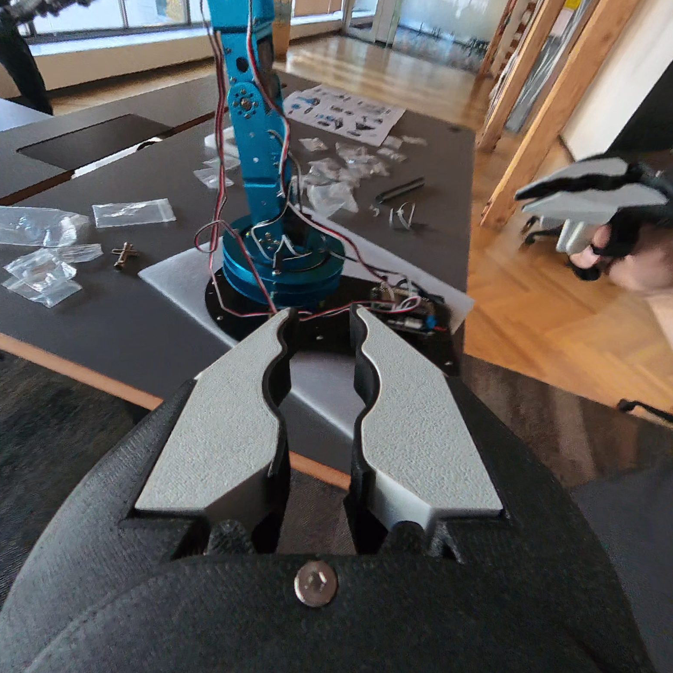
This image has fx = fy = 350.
Relative to the camera, the black plate at pixel (329, 337) sits at a depth of 0.365 meters.
The white foam sheet at pixel (315, 393) lies at roughly 0.320 meters from the camera.
The distance between the lens and the small circuit board at pixel (409, 315) is 0.379 meters.
